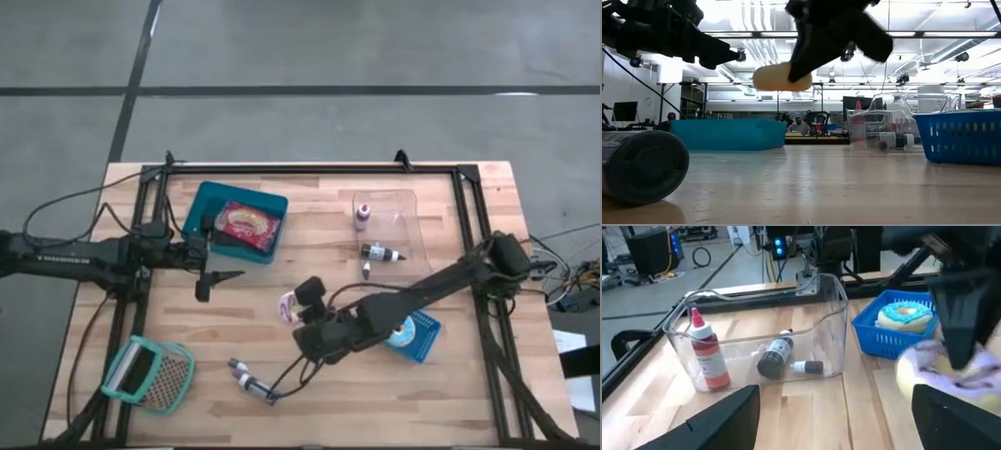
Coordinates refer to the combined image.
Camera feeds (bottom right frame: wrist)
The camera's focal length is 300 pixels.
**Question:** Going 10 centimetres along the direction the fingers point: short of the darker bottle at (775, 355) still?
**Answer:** yes

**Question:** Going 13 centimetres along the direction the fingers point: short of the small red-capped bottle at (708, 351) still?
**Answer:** yes

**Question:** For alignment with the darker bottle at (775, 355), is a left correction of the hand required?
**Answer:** yes

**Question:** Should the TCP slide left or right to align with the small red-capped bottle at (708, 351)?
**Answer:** left

